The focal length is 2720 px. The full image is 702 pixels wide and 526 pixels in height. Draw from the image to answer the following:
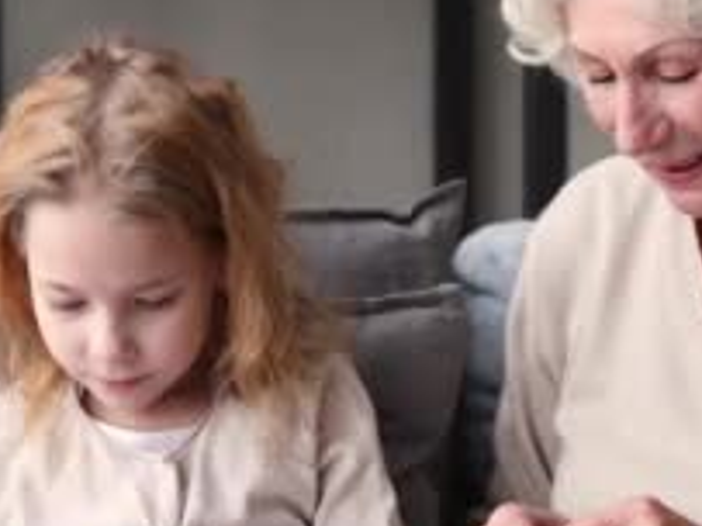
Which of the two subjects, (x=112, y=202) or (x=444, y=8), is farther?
(x=444, y=8)

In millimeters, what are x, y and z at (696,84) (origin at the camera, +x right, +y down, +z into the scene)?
(222, -114, 1737)

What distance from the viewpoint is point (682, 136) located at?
1750 millimetres

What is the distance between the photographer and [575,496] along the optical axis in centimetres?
187

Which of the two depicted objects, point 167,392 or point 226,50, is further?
point 226,50

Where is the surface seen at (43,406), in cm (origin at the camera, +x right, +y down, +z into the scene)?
(-21, 10, 191)

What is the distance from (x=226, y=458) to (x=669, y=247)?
13.5 inches

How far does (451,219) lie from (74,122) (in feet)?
1.21

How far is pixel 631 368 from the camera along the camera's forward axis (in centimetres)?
186

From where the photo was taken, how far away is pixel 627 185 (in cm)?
194

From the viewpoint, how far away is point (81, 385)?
1946 millimetres

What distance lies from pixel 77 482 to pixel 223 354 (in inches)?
5.3

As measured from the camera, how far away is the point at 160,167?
187cm

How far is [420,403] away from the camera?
200 centimetres

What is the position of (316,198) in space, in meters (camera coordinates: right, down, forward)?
(-0.05, -0.09, 3.78)

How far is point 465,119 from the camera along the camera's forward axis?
3.77 m

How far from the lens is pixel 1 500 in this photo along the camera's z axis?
6.21 ft

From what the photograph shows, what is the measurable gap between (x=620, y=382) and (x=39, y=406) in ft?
1.33

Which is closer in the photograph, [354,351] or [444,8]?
[354,351]

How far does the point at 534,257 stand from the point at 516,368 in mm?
81

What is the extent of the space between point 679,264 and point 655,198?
74 mm
